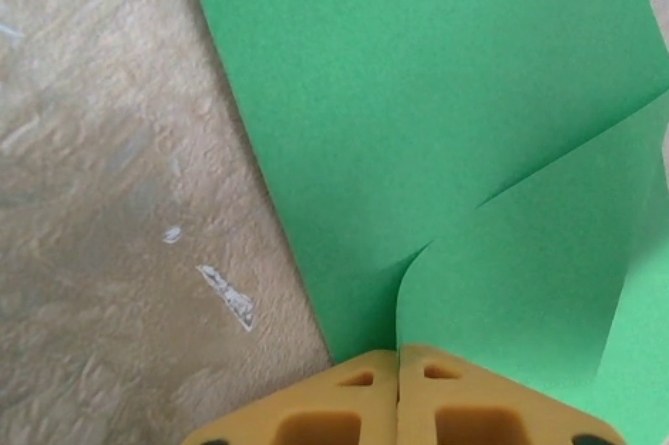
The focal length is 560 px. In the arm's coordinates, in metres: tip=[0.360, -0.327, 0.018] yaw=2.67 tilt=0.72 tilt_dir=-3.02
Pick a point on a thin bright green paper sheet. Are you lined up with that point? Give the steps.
Thin bright green paper sheet: at (439, 37)
Spot straight below the gripper: (390, 368)
Offset right in the image: about 0.008 m
Offset up in the image: about 0.056 m
Image right, in the arm's axes = (cos(yaw), sin(yaw)) = (cos(2.67), sin(2.67)) = (-0.891, 0.454)
Image up, in the arm's axes = (-sin(yaw), cos(yaw)) = (-0.454, -0.891)
Move = offset right * image right + offset up * image up = 0.008 * (-0.891, 0.454) + 0.056 * (-0.454, -0.891) = (-0.033, -0.046) m
Target = tip + move = (0.360, -0.327) + (-0.033, -0.046) = (0.327, -0.373) m
Length of the move = sqrt((-0.033)^2 + (-0.046)^2) = 0.057 m
Lined up (within 0.02 m)? 0.057 >= 0.02, so no
